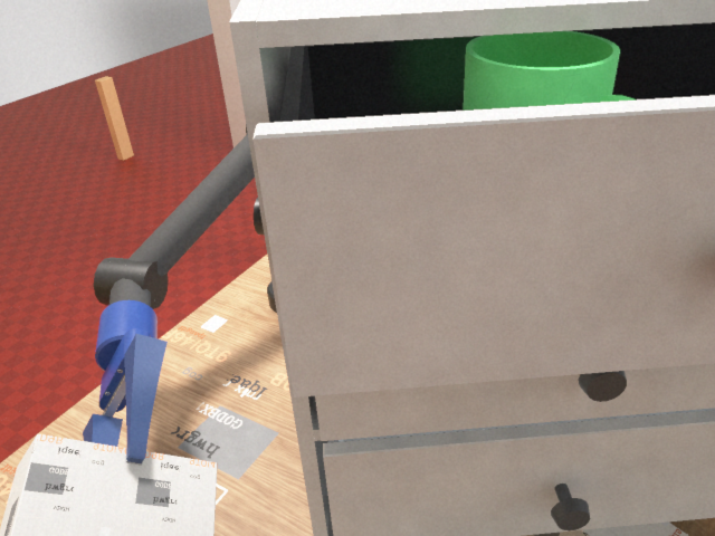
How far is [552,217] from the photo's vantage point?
21.9 centimetres

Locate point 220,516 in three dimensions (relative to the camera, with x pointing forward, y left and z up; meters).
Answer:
(0.686, 0.152, -0.277)

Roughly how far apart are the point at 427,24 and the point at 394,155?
0.10 m

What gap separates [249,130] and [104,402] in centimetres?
45.4

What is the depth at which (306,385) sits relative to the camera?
0.26m

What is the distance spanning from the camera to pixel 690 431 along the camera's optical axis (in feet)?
1.40

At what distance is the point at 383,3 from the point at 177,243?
0.55 meters

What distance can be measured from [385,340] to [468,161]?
8.2 centimetres

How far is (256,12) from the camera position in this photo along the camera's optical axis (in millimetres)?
284

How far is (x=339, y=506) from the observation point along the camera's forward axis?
452mm

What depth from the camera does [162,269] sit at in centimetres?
77.0

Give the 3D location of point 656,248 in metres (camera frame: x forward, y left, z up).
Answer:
(0.229, -0.114, 0.007)

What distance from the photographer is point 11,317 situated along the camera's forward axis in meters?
2.42

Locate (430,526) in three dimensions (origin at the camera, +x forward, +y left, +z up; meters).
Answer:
(0.474, -0.057, -0.201)

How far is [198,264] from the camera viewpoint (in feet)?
8.75

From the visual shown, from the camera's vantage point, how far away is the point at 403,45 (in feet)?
1.38

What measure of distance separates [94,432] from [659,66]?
605 mm
